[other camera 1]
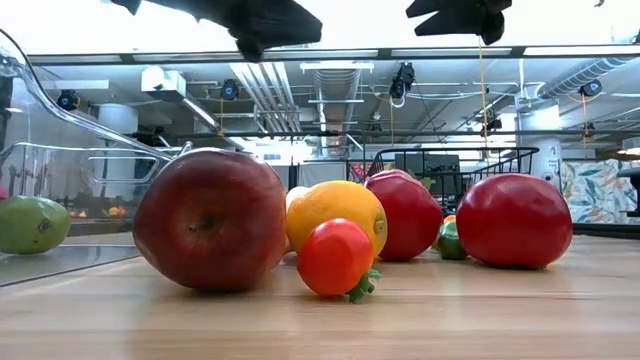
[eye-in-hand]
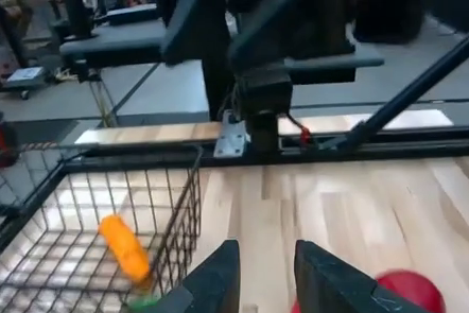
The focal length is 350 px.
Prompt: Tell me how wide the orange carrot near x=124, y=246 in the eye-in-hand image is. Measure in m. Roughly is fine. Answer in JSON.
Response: {"estimate_m": 0.03}

